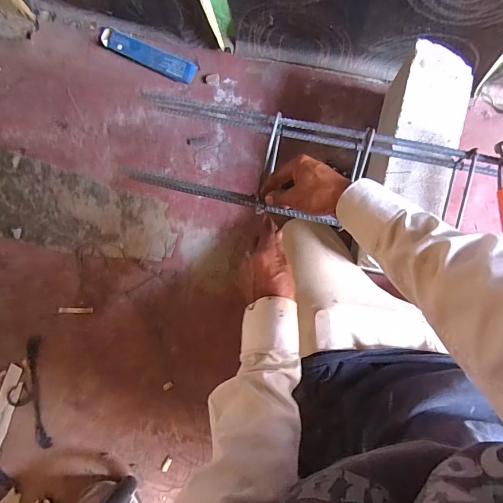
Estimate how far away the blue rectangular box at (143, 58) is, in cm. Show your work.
Endpoints: (98, 35), (195, 76)
Real size ≈ 24.3 cm
Apparent size = √((195 − 98)² + (76 − 35)²) = 105 px
Focal length ≈ 350 px
Distance = focal length × real size ÷ apparent size = 350 × 24.3 ÷ 105 = 81.0 cm
